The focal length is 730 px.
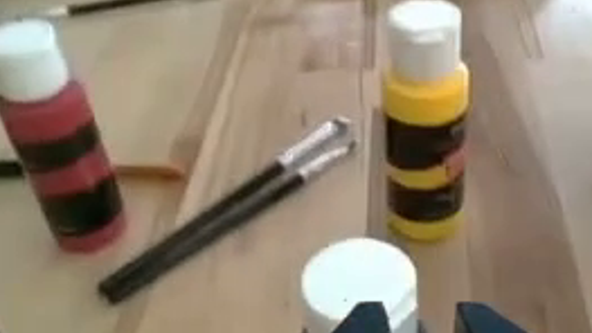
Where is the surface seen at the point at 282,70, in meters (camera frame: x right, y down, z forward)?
(-0.007, -0.055, 0.432)

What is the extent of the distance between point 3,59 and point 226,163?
123 mm

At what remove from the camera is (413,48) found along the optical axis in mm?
257

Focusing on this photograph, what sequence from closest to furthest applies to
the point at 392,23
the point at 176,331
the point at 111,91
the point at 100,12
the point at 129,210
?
the point at 392,23
the point at 176,331
the point at 129,210
the point at 111,91
the point at 100,12

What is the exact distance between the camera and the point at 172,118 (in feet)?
1.329

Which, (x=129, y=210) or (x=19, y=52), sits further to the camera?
(x=129, y=210)

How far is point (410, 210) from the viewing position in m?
0.298

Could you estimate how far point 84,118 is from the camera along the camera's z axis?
298mm

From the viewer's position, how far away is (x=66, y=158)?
0.298 meters

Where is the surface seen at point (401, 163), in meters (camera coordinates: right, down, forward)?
(0.042, -0.001, 0.288)

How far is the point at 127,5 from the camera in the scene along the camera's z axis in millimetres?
523

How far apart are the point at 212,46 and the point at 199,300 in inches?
8.37

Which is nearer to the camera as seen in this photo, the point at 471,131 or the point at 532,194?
the point at 532,194

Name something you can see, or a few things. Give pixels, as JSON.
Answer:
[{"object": "small purple-bodied bottle", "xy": [363, 298]}]

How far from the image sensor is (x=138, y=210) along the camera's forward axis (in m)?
0.345

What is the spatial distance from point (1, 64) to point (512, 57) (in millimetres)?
274

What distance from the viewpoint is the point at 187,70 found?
0.443 metres

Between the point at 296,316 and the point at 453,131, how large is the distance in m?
0.094
